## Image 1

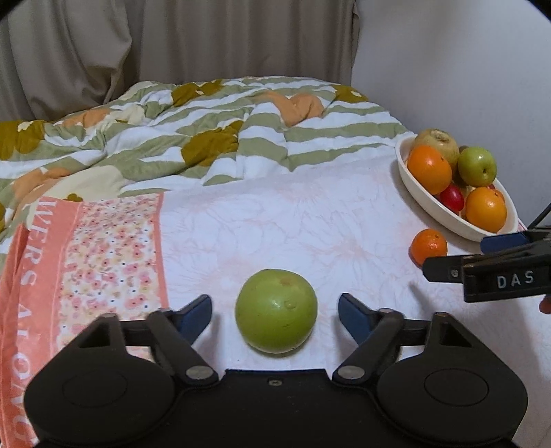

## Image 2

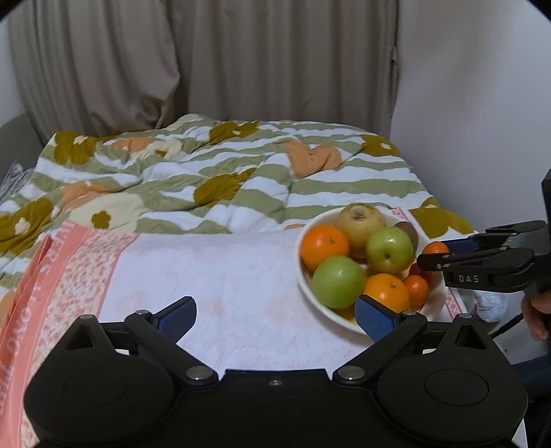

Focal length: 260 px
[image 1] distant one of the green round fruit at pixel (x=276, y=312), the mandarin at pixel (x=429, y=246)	The mandarin.
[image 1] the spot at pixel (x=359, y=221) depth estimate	243 millimeters.
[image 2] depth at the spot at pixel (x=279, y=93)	1203 millimeters.
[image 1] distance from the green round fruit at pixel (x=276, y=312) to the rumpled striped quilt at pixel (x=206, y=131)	678 millimeters.
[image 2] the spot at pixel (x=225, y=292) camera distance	302 millimeters.
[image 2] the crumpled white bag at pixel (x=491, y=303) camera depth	559 millimeters.
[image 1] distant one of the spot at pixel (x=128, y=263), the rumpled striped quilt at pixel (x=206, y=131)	The rumpled striped quilt at pixel (x=206, y=131).
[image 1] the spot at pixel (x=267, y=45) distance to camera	1037 millimeters.
